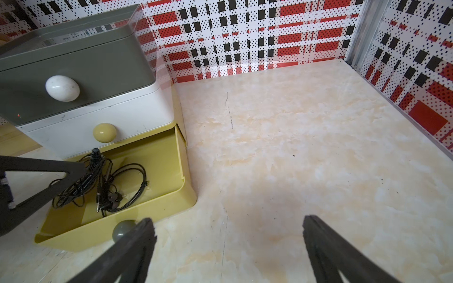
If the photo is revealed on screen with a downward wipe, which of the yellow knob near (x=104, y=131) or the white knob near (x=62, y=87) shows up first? The white knob.
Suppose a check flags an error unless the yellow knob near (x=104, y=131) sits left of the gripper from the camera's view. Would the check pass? Yes.
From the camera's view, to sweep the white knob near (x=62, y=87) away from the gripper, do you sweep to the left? Yes.
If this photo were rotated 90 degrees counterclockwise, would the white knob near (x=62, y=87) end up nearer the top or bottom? Bottom.
